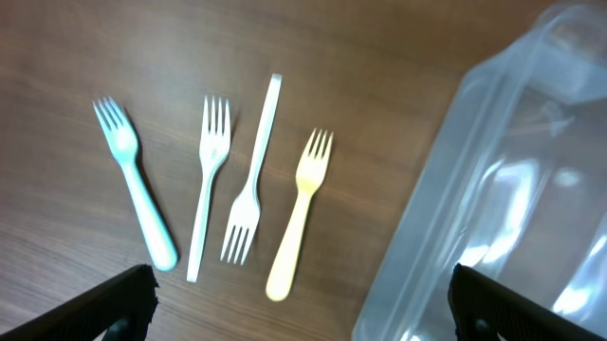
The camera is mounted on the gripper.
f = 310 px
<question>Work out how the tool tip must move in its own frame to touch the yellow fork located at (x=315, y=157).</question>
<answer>11 mm right, 41 mm down, 189 mm forward</answer>
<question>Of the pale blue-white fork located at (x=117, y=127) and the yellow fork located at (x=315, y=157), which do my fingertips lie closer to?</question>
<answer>the yellow fork</answer>
